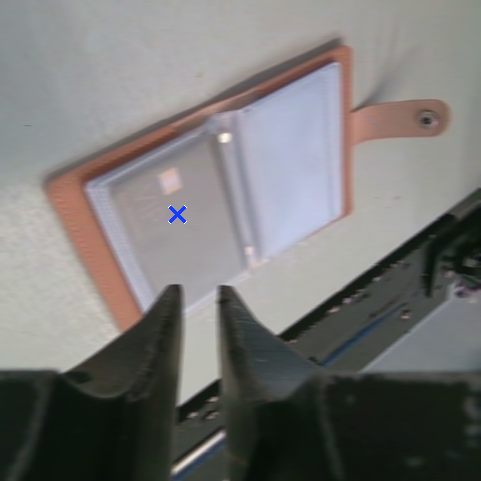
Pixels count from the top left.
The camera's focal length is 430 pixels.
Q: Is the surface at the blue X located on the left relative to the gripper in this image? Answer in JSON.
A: {"value": true}
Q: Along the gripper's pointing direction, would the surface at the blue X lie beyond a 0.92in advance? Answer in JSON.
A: {"value": true}
